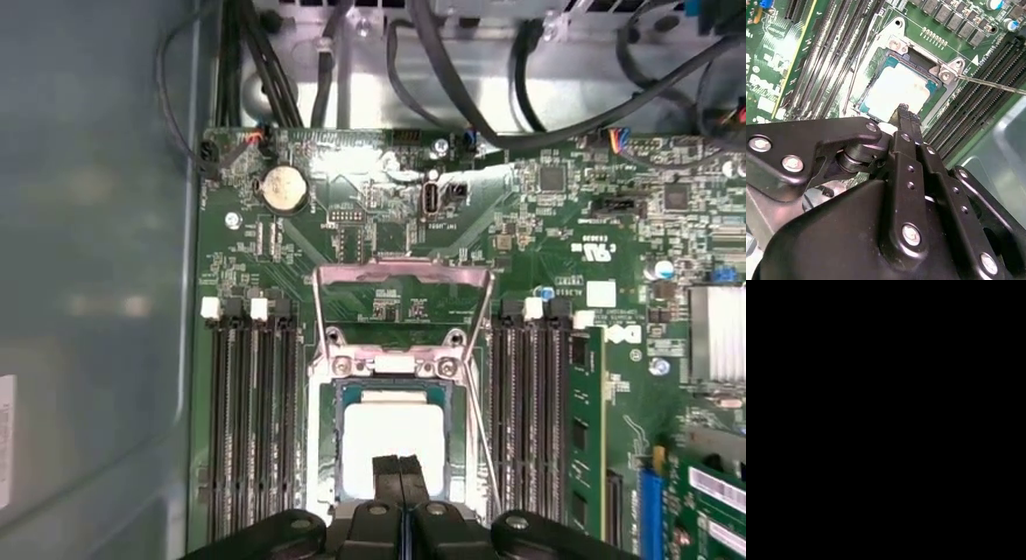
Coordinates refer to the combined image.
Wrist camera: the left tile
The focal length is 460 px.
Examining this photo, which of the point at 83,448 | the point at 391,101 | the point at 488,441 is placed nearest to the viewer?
the point at 83,448

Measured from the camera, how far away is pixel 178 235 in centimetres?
19.8

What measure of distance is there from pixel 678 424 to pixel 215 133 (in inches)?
9.82

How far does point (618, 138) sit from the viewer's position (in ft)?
0.640

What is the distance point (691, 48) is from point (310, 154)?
200 millimetres

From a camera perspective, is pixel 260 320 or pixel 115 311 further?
pixel 260 320

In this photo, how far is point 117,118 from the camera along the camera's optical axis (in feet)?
0.490

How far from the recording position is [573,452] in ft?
0.640

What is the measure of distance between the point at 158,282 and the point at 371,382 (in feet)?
0.317

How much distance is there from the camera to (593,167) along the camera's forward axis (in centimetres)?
21.3

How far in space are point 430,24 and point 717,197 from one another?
162mm

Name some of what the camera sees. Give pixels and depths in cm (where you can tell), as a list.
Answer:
- metal retention plate (400,270)
- cpu (389,427): 19.8 cm

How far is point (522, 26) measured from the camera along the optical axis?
0.228 meters

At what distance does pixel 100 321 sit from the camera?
5.55 inches

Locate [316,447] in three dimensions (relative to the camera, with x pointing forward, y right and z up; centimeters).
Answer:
(20.4, -2.4, -7.2)

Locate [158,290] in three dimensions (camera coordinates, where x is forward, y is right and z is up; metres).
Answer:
(0.179, -0.083, -0.002)

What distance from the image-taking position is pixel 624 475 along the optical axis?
0.676ft

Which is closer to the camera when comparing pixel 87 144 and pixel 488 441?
pixel 87 144
